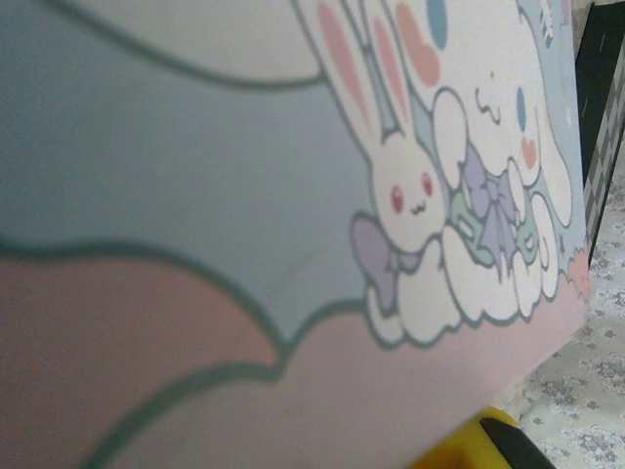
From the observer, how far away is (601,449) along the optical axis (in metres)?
0.580

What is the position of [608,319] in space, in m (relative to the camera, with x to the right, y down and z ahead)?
(0.471, 0.137, 0.612)

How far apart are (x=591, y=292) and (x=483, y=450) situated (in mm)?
727

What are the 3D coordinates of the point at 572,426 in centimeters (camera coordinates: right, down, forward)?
(40.9, 30.7, 60.7)

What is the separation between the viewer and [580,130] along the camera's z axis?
429 millimetres

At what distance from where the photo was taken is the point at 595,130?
0.418 meters

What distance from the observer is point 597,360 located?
1.995 ft

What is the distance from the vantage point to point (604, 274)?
24.79 inches

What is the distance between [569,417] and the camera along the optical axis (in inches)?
24.07

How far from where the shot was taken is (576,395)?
61.3cm

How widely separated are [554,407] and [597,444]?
0.223 feet

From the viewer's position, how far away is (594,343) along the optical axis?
24.25 inches

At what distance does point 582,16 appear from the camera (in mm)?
439

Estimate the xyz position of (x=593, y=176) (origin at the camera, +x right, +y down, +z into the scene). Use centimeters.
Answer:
(32.1, -6.8, 44.1)
